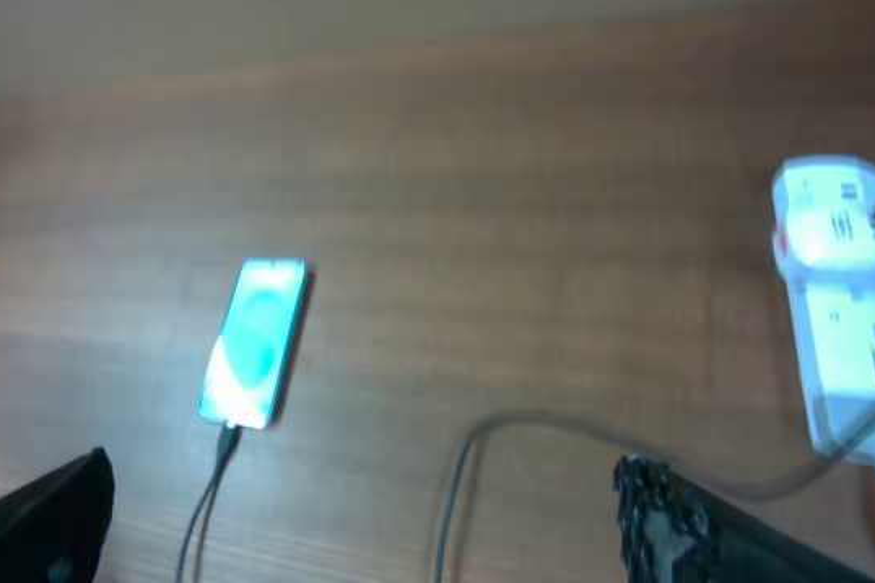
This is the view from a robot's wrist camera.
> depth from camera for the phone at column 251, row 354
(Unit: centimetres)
44.4 centimetres.
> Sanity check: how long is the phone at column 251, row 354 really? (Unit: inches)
5.9 inches.
